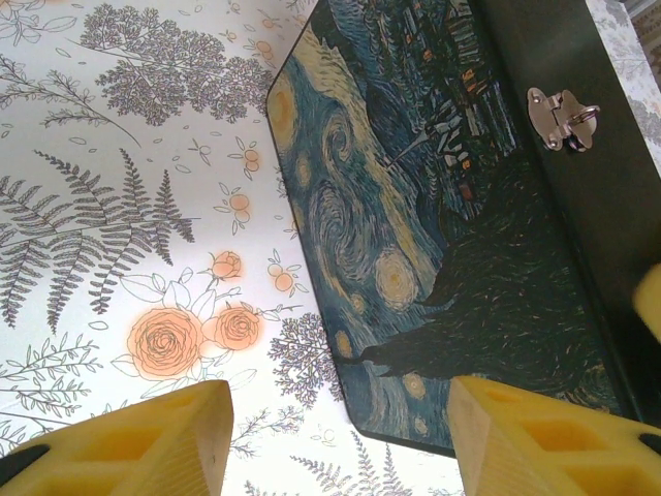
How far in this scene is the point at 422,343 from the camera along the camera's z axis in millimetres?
190

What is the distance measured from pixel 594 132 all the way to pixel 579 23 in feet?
0.184

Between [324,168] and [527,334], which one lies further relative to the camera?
[324,168]

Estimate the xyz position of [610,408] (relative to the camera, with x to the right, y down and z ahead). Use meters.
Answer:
(0.084, 0.049, 0.121)

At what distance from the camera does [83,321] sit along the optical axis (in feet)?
0.702

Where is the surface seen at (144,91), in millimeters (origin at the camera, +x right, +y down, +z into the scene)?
(-125, -103, 262)

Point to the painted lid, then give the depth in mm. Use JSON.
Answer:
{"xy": [413, 238], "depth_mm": 184}

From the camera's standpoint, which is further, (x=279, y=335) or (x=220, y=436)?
(x=279, y=335)

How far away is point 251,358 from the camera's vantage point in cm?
24.8

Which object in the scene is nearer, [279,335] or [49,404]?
[49,404]

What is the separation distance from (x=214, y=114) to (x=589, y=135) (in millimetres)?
229

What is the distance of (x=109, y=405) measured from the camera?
8.25 inches

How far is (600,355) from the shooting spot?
4.79 inches

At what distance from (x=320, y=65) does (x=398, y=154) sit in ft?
0.273

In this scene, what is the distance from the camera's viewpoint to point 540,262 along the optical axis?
13.3 centimetres

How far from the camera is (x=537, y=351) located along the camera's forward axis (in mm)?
139

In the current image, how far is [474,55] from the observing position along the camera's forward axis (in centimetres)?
14.2

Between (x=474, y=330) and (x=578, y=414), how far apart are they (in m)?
0.093
